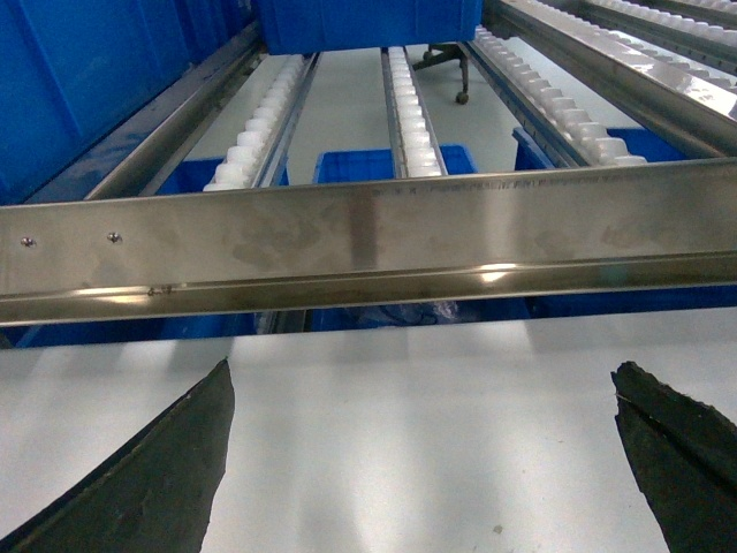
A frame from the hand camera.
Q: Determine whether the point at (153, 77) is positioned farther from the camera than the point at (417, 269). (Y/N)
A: Y
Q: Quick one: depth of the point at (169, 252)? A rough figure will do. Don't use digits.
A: eleven inches
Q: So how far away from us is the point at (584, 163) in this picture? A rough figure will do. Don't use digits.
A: fifteen inches
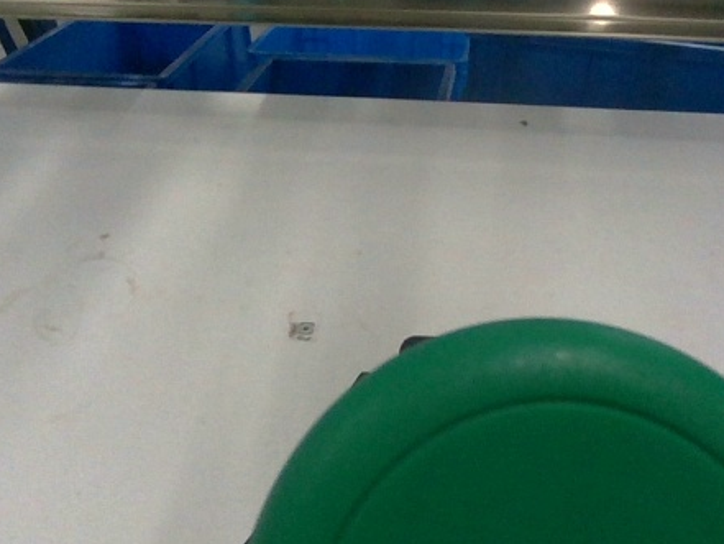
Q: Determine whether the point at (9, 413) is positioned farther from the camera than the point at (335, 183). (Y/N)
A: N
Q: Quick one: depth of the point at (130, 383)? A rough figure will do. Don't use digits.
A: fourteen inches
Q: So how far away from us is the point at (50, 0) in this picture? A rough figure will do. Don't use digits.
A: eighteen inches
